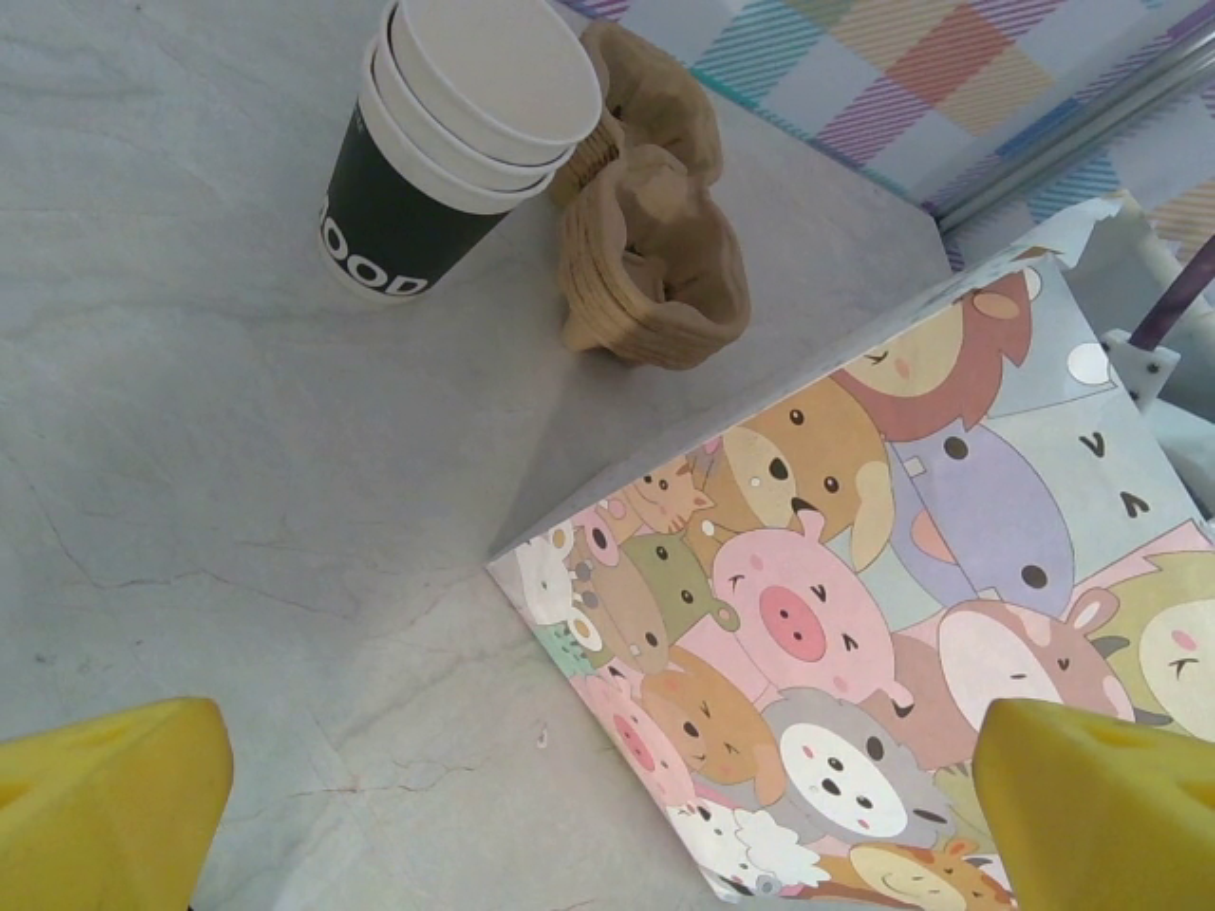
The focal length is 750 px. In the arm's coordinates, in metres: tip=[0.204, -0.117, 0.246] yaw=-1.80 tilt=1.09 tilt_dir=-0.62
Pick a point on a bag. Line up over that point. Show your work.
Bag: at (874, 570)
Going straight down, the gripper lands at: (210, 821)
Offset right in the image ~ 0.119 m
Offset up in the image ~ 0.058 m
Image right, in the arm's axes = (cos(yaw), sin(yaw)) = (cos(-1.80), sin(-1.80)) = (-0.227, -0.974)
Image up, in the arm's axes = (-sin(yaw), cos(yaw)) = (0.974, -0.227)
Move = offset right * image right + offset up * image up = 0.119 * (-0.227, -0.974) + 0.058 * (0.974, -0.227) = (0.029, -0.129) m
New position = tip + move = (0.204, -0.117) + (0.029, -0.129) = (0.233, -0.246) m
Distance to move = sqrt(0.029**2 + (-0.129)**2) = 0.132 m
Lined up before the move (within 0.02 m)? 0.132 >= 0.02, so no
